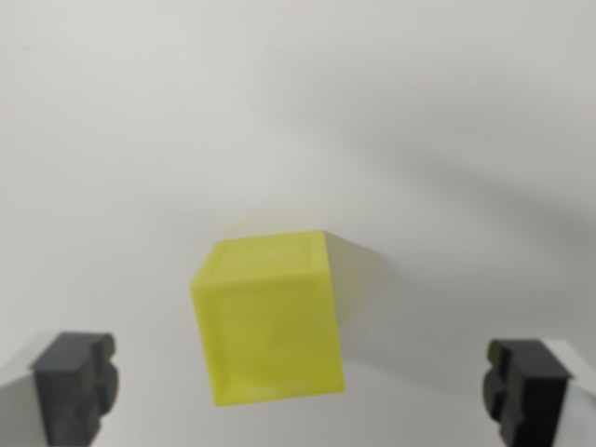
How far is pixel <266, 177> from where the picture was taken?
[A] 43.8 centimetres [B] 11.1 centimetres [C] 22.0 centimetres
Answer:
C
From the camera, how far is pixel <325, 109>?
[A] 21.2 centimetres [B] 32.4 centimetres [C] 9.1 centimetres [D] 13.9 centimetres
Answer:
A
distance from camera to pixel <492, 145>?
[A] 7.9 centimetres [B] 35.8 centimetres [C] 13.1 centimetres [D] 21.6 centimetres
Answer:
D
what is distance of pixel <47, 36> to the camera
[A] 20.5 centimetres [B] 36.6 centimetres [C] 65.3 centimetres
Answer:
A
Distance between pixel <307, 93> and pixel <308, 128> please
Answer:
1.5 centimetres
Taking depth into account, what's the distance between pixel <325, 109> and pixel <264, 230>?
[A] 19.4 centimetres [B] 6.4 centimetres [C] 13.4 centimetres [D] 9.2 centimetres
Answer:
B
